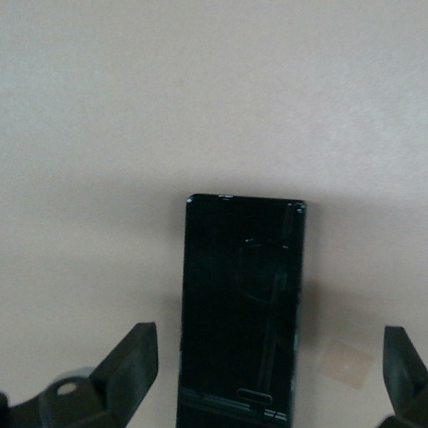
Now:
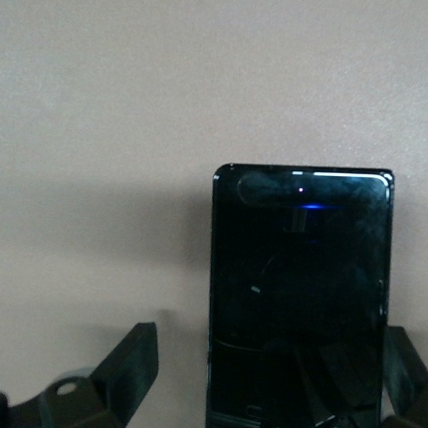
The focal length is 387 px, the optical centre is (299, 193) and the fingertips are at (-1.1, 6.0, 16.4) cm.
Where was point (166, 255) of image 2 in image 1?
[152, 229]
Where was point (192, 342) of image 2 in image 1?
[169, 302]
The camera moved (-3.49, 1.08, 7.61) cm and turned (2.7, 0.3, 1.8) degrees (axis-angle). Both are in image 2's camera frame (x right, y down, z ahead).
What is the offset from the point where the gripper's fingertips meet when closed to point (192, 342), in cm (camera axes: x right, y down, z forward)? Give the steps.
Match in image 1: (169, 302)
Lens distortion: small
With the camera's turn undone = (169, 302) rotated by (-2.7, -0.3, -1.8) degrees = (169, 326)
Parallax in x = 169 - 192 = -23 px
Pixels from centre = 169 - 299 = -130 px
Depth = (focal length × move right - pixels from centre × move ahead) / parallax = (387 × (-3.49) - (-130) × 7.61) / (-23) = (-1350.63 - (-989.3)) / (-23) = -361.33 / (-23) = 15.7 cm
Right of the camera = (x - centre x) × depth / focal length = (192 - 299) × 15.7 / 387 = -4.3 cm
Down from the camera = (y - centre y) × depth / focal length = (342 - 193) × 15.7 / 387 = 6.0 cm
Offset = (right, down, depth) - fingertips = (-4.3, 6.0, 15.7) - (-1.1, 6.0, 16.4) = (-3.2, 0.0, -0.7) cm
Is that point where the fingertips would close? maybe
